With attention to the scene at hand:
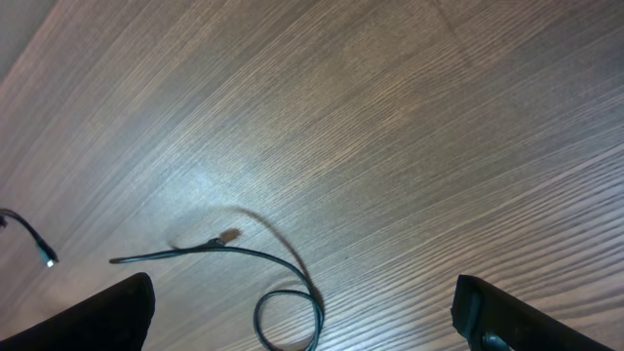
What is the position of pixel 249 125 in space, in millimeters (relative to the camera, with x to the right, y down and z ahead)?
(-69, -58, 367)

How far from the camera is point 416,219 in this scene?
33.3 centimetres

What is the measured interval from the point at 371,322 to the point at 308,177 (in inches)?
7.30

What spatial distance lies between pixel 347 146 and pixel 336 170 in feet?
0.09

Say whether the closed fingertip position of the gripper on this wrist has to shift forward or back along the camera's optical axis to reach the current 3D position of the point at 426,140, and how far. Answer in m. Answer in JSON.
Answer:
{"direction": "forward", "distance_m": 0.221}

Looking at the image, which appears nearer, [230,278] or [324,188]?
[324,188]

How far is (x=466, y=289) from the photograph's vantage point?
0.300ft

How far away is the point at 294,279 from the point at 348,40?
0.28 meters

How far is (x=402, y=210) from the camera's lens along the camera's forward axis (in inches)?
13.22

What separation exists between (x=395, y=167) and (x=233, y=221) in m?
0.21

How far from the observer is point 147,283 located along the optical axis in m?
0.09

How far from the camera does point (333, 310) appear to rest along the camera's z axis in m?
0.38

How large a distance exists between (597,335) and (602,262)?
0.249ft

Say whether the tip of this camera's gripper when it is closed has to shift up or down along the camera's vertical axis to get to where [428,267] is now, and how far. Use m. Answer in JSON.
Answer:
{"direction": "down", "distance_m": 0.065}

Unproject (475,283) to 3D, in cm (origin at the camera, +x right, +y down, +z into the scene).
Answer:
(4.6, 3.0, 8.7)

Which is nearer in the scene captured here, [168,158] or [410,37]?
[410,37]

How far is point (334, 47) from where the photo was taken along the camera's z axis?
1.062 ft

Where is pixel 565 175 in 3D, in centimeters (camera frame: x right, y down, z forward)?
(23.7, 0.0, 28.8)

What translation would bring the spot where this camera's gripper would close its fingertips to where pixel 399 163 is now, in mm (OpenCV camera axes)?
(94, -47, 233)

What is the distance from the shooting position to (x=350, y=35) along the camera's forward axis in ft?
1.04

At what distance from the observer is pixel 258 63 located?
0.35 metres

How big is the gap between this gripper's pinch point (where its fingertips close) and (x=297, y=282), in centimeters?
30.8

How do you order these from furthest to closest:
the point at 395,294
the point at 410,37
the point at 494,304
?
1. the point at 395,294
2. the point at 410,37
3. the point at 494,304

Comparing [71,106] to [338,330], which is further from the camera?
[71,106]

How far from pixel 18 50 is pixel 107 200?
0.24 metres

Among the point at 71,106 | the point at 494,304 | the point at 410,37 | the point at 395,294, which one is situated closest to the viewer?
the point at 494,304

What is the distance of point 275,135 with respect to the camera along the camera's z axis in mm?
360
